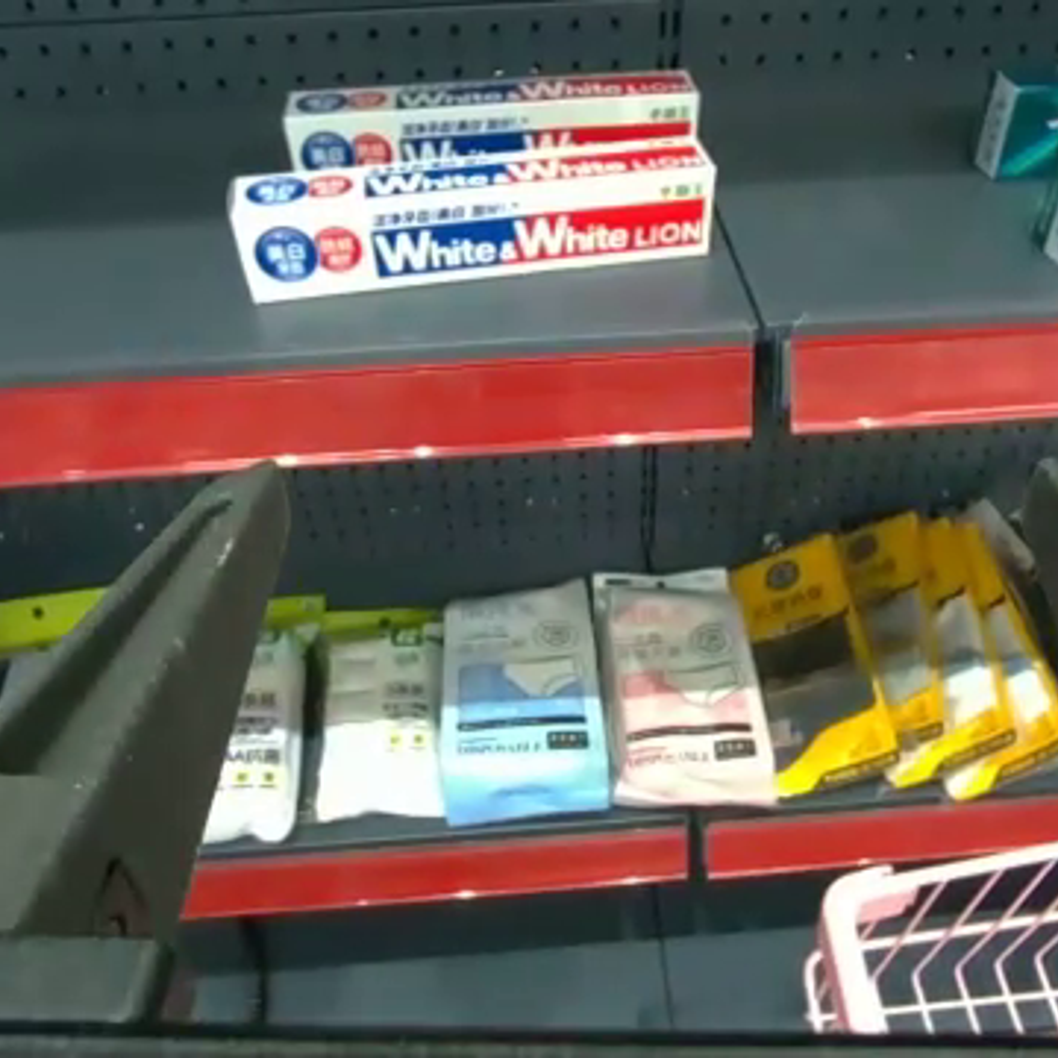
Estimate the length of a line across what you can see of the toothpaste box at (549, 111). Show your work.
True size ~ 20.5 cm
Edge pixels: (286, 132), (696, 100)
Apparent size = sqrt((696 - 286)**2 + (132 - 100)**2) = 411 px
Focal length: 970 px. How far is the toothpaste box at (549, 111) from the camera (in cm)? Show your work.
Distance from the camera = focal length * true size / apparent size = 970 * 20.5 / 411 = 48.4 cm
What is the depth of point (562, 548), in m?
0.848
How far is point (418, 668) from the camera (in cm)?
77.5
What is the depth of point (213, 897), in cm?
69.9
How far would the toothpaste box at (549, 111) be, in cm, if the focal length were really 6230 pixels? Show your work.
Distance from the camera = focal length * true size / apparent size = 6230 * 20.5 / 411 = 310.7 cm
